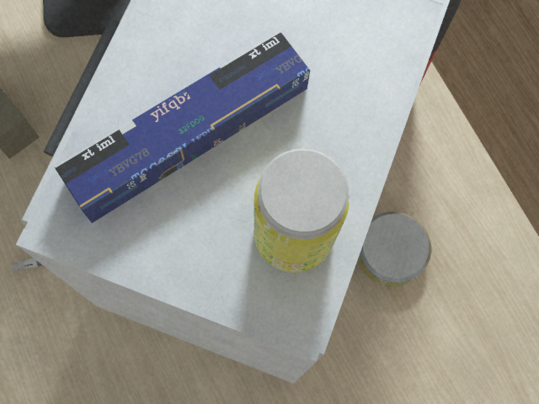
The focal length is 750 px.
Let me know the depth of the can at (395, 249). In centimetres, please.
Looks like 86.6 centimeters.

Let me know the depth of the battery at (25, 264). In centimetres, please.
Looks like 87.6 centimeters.

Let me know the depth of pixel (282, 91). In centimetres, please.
Looks like 58.6 centimeters.

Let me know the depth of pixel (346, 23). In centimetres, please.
Looks like 63.5 centimeters.

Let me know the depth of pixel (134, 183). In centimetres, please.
Looks like 56.1 centimeters.

